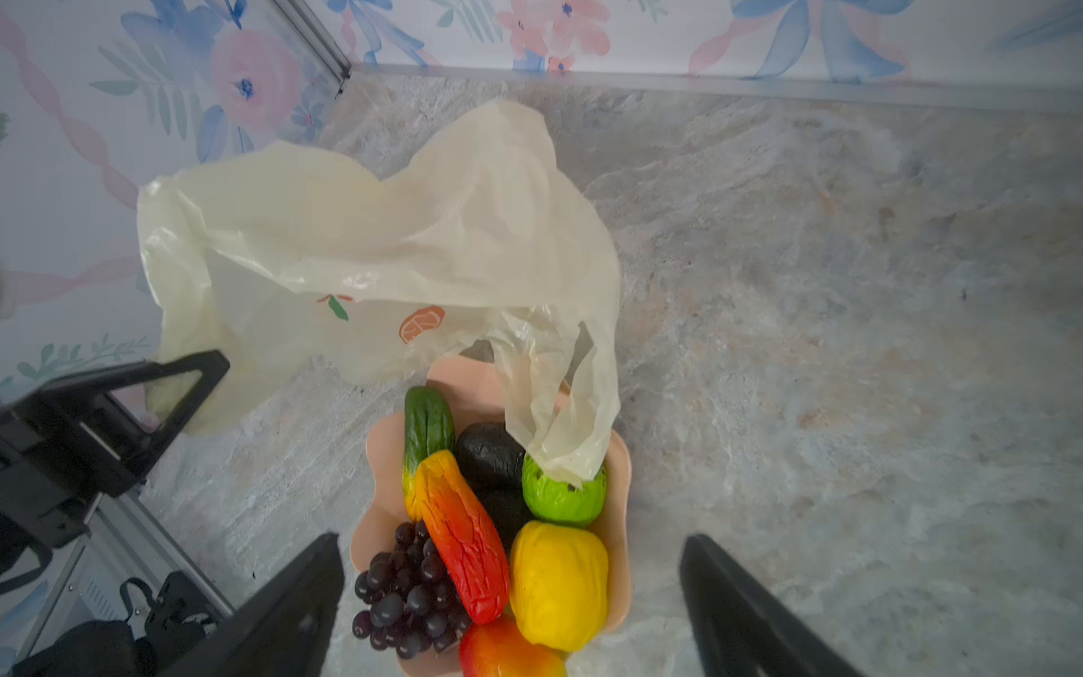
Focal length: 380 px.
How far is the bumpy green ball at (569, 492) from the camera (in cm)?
27.9
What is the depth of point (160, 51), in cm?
49.2
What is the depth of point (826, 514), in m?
0.289
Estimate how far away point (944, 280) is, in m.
0.302
